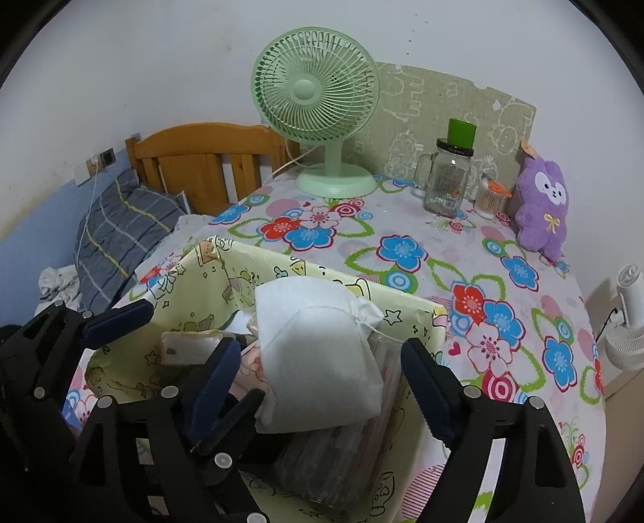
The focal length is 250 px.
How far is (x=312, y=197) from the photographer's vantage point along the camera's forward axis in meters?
0.463

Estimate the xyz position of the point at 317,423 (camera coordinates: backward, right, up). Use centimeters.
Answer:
(-10.2, -0.1, -6.9)

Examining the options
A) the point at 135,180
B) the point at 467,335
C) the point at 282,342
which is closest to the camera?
the point at 282,342

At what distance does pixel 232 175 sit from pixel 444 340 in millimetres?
779

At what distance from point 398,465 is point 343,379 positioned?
50 millimetres

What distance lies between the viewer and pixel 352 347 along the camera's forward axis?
0.360 feet

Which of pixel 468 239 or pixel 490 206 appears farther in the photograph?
pixel 490 206

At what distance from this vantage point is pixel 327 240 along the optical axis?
36.0 centimetres

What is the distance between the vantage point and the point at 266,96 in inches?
12.88

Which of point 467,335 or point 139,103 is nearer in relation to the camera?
point 467,335

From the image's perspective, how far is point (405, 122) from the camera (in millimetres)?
457

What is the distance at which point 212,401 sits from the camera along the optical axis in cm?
7.9

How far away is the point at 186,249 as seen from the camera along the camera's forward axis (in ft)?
1.144

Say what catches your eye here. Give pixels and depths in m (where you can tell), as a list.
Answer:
- purple plush (541, 209)
- white pouch (318, 354): 0.109 m

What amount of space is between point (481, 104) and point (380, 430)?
58.9 cm

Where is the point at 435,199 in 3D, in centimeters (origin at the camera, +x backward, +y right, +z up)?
(-40.8, 21.3, 14.1)

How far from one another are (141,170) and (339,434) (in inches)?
52.30

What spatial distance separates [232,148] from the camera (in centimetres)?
64.5
